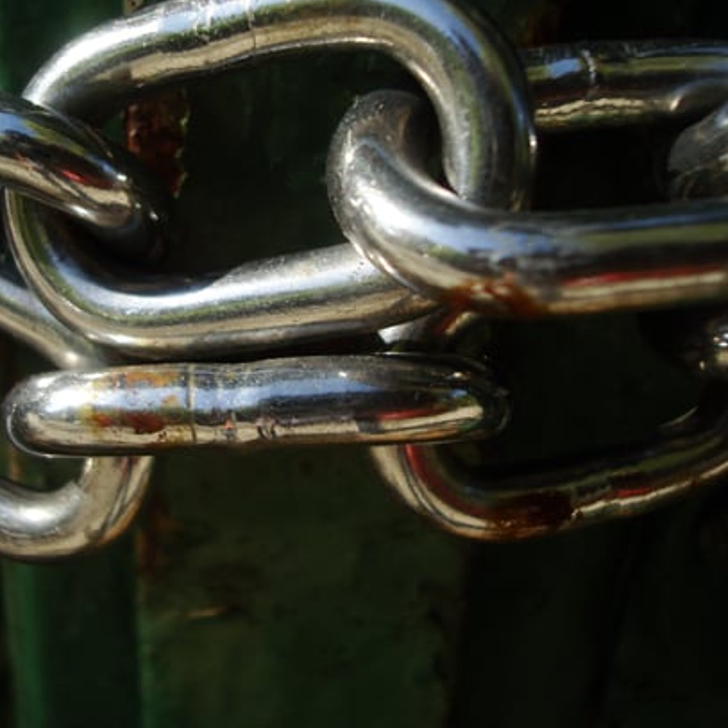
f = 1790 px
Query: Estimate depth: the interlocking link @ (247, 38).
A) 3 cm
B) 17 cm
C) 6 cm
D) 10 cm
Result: B
